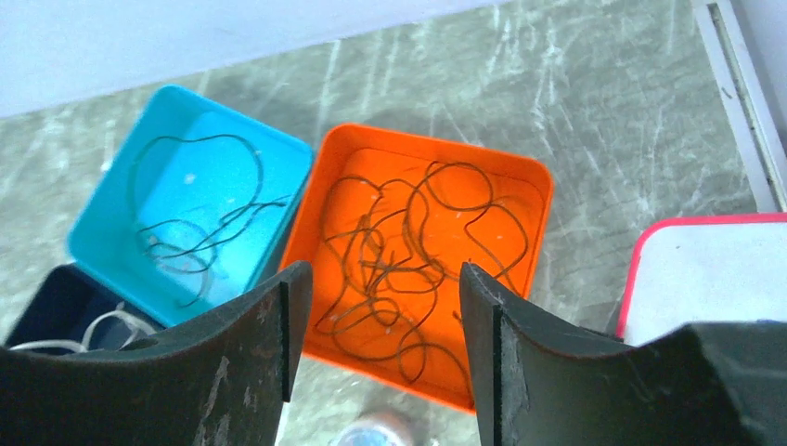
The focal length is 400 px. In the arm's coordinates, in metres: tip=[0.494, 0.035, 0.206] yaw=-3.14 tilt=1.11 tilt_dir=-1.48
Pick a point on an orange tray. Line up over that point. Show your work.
Orange tray: pixel (365, 338)
Spot straight below the gripper: (437, 297)
Gap right in the image ≈ -0.062 m
Gap up in the image ≈ -0.035 m
Image right, in the arm's axes = (cos(yaw), sin(yaw)) = (cos(-3.14), sin(-3.14)) = (-1.000, -0.002)
Image up, in the arm's axes = (-sin(yaw), cos(yaw)) = (0.002, -1.000)
Move = gap right × image right + gap up × image up = -0.062 × (-1.000, -0.002) + (-0.035) × (0.002, -1.000) = (0.062, 0.035) m
Target = tip + move = (0.494, 0.035) + (0.062, 0.035) = (0.556, 0.070) m
Distance to move = √(0.062² + 0.035²) = 0.071 m
Already lined up (within 0.02 m)? 0.071 ≥ 0.02, so no
